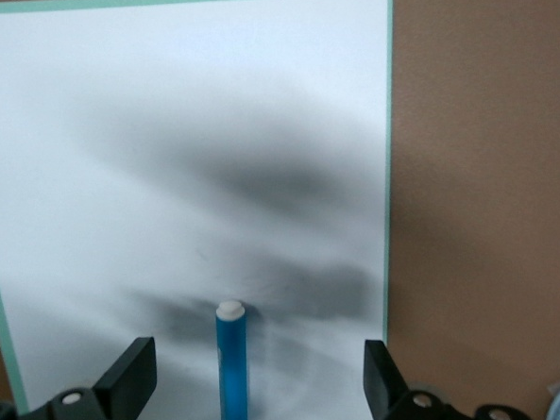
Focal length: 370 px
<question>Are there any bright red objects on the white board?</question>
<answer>No, there are no bright red objects on it.</answer>
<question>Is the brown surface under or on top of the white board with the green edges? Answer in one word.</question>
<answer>Under</answer>
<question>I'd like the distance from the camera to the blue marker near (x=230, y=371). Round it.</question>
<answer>~19 centimeters</answer>
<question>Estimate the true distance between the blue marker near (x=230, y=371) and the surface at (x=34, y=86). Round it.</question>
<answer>~17 centimeters</answer>
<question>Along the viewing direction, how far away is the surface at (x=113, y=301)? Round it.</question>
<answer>~20 centimeters</answer>
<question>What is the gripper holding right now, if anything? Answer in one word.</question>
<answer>Nothing</answer>
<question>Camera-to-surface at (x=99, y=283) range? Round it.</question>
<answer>~20 centimeters</answer>
